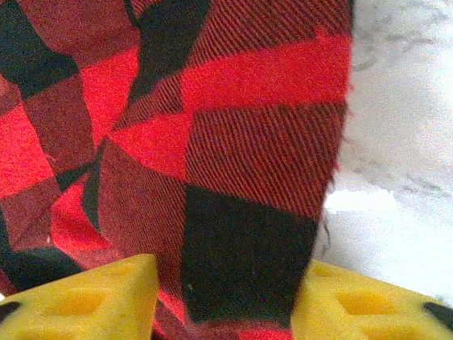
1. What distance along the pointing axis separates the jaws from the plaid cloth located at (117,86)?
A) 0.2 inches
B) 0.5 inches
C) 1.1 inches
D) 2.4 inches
D
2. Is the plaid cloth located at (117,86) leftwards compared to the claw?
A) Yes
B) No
A
